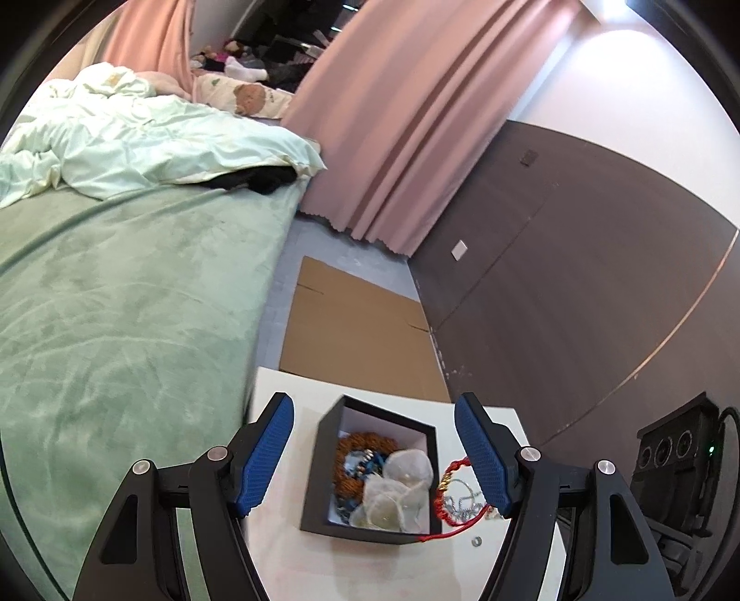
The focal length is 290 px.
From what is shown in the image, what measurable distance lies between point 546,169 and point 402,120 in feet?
2.40

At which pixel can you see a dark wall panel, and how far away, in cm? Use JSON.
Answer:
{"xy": [579, 277], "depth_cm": 72.2}

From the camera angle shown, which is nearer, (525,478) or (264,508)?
(525,478)

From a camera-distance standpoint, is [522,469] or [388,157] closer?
[522,469]

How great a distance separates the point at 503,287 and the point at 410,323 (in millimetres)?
481

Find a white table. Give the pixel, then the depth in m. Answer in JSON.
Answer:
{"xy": [295, 555], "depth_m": 0.163}

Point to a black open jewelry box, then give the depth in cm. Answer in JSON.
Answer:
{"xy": [319, 467], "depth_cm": 20.6}

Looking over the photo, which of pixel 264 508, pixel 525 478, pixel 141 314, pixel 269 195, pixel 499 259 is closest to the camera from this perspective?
pixel 525 478

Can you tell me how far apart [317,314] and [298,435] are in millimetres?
844

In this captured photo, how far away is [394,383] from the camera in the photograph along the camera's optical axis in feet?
3.33

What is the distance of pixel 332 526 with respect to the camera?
0.503 ft

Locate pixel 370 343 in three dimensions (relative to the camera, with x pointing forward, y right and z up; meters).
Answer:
(1.105, -0.006, -0.084)

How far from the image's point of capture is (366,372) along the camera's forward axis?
986mm

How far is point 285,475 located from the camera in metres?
0.21

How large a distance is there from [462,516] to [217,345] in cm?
33.3

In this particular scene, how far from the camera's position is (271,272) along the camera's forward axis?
1.370 ft

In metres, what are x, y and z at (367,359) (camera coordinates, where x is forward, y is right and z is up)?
(1.031, -0.018, -0.139)

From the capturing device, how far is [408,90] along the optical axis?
106.5cm

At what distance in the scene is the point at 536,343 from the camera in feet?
2.69

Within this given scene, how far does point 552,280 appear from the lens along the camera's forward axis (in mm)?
822

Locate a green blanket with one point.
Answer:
(115,323)
